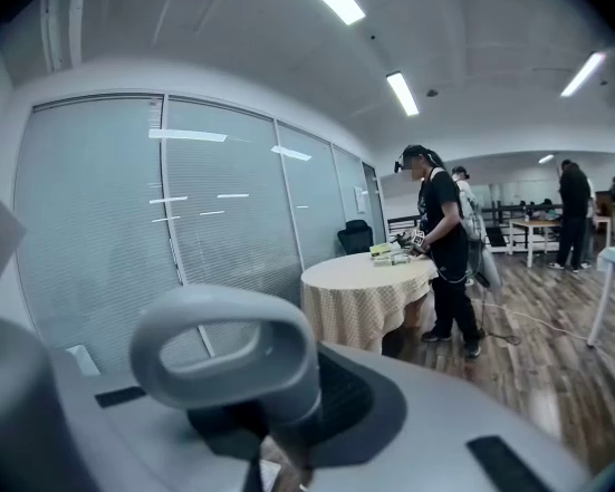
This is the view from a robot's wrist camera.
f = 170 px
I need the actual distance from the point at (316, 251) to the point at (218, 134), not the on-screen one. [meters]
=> 1.51 m
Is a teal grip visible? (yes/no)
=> no
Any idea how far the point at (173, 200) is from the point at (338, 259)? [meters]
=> 1.45 m
